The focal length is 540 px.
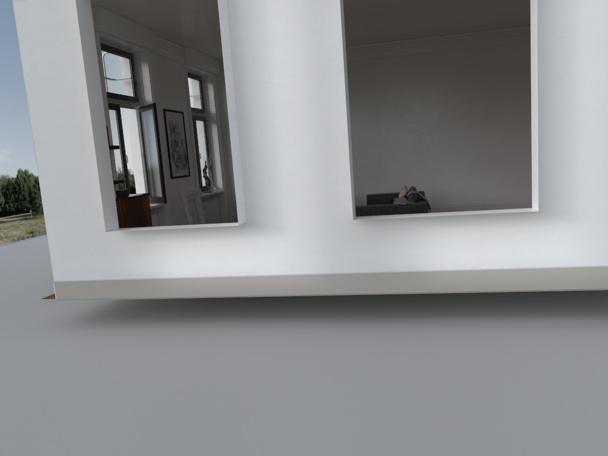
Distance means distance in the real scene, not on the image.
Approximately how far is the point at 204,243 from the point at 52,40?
2994 millimetres

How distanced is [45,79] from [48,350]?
321 cm

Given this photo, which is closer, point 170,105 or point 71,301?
point 71,301

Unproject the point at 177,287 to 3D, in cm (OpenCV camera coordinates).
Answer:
(-154, 73, 655)

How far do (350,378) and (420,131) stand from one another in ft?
28.5

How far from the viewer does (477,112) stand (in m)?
12.1

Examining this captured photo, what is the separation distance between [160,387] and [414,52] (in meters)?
9.79

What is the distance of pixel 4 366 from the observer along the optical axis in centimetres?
572

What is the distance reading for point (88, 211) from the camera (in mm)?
6636

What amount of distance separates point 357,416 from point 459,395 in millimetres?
886

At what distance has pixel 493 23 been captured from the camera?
11.2m

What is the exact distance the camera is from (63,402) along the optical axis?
4.71 metres

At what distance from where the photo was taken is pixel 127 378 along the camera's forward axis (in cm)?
514

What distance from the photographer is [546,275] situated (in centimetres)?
570

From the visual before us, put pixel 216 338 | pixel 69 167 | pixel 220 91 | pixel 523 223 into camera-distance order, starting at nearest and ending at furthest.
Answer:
pixel 523 223
pixel 216 338
pixel 69 167
pixel 220 91

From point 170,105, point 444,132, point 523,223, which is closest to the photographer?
point 523,223

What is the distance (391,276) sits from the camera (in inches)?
237

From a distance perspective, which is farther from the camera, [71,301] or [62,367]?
[71,301]

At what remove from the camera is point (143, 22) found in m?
9.06

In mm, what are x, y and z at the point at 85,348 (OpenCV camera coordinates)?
(-2500, 1380, 6116)

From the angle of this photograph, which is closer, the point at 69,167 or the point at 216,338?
the point at 216,338

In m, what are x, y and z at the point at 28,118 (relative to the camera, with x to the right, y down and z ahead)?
(-5.84, -2.31, 11.40)

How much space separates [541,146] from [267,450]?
4021 mm
